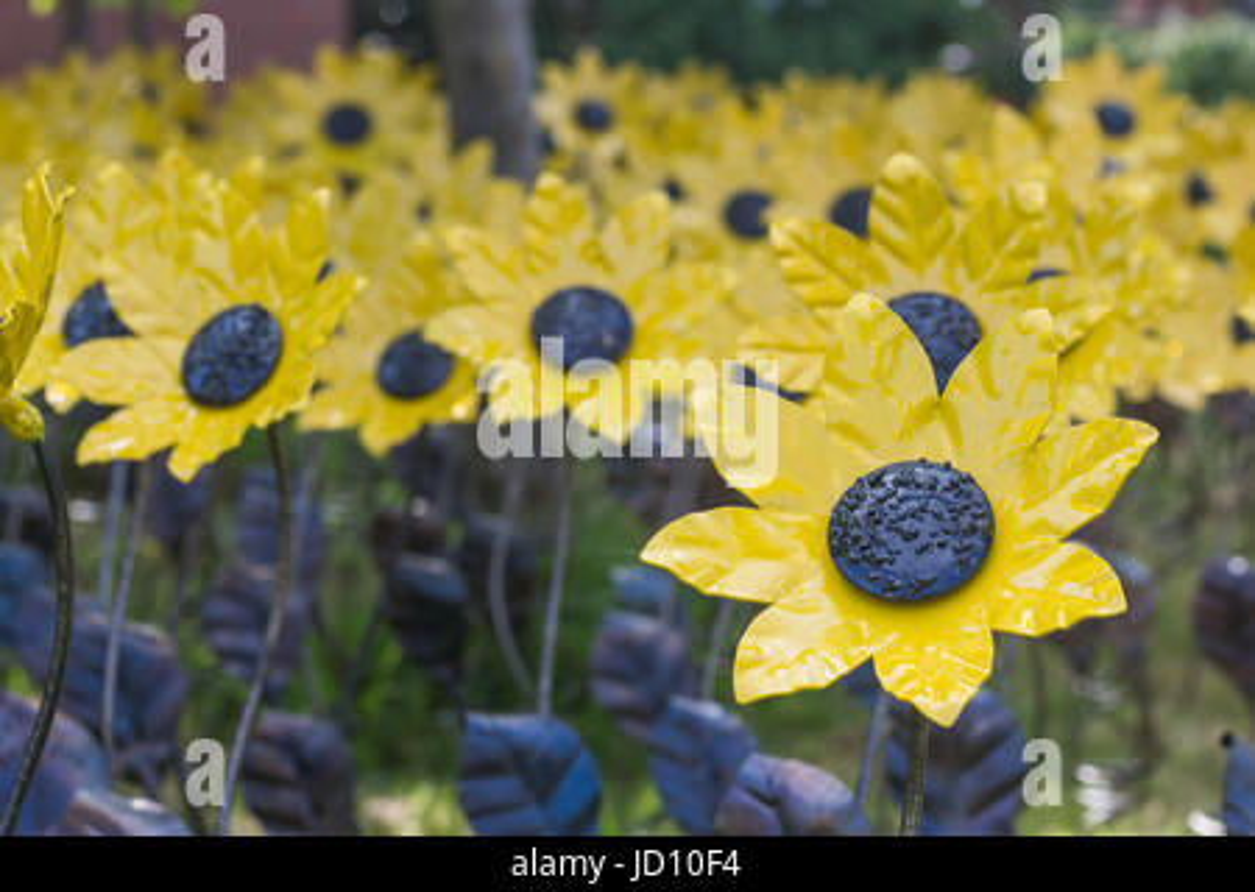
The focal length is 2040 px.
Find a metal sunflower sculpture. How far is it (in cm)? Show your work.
Pixel: (904, 519)
Edge pixels: (709, 592), (1144, 425)
Span in pixels = √((1144 - 709)² + (592 - 425)²) = 466 px
True span ≈ 14.4 cm
Depth = focal length × true span / span in pixels = 2040 × 14.4 / 466 = 63.0 cm
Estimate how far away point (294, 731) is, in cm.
82.8
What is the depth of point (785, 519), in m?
0.641
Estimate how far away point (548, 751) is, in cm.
78.1
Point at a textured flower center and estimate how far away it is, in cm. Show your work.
Pixel: (910, 531)
Edge pixels: (829, 547), (991, 514)
Span in pixels = √((991 - 829)² + (547 - 514)²) = 165 px
True span ≈ 5.0 cm
Depth = focal length × true span / span in pixels = 2040 × 5.0 / 165 = 61.8 cm
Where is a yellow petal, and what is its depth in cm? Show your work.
Pixel: (740, 553)
Edge pixels: (645, 550), (818, 553)
Span in pixels = √((818 - 645)² + (553 - 550)²) = 173 px
True span ≈ 5.4 cm
Depth = focal length × true span / span in pixels = 2040 × 5.4 / 173 = 63.7 cm
